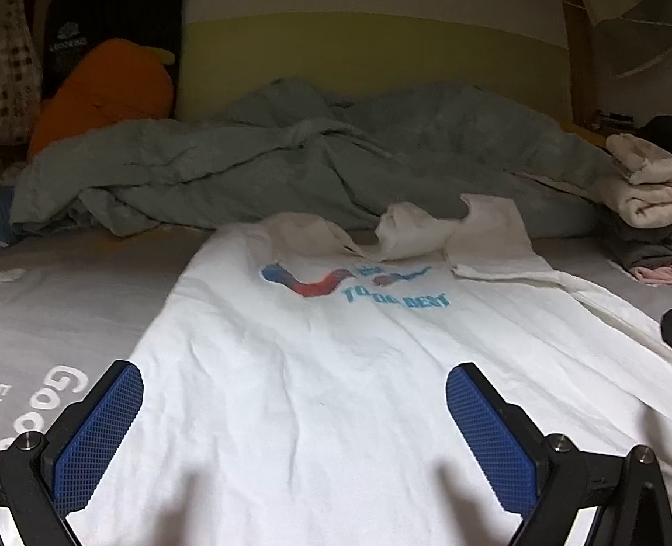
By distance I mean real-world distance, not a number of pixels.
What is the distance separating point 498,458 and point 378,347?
163mm

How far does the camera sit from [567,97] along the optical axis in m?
1.07

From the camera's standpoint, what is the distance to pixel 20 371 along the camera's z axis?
0.18 metres

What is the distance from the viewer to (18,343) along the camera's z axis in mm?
208

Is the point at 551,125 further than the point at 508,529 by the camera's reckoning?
Yes

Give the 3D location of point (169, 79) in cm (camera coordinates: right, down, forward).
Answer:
(-47.4, -57.3, 86.2)

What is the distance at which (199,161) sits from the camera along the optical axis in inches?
24.20

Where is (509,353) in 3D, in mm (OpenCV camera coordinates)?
(125, 57, 232)

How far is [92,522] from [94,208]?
0.56 m

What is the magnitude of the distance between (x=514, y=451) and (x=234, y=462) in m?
0.12

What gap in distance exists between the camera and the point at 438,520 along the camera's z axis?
0.12m

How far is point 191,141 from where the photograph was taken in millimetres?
632

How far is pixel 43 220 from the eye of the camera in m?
0.49

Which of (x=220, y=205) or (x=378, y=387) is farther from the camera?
(x=220, y=205)

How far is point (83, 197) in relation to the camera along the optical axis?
0.51 m

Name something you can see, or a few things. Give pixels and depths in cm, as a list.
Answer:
- orange plush pillow (101, 92): 72.2 cm
- white T-shirt (324, 396): 19.1 cm
- black cushion (119, 4): 72.3 cm

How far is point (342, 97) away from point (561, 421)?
3.289ft

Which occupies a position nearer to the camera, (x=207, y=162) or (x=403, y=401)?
(x=403, y=401)
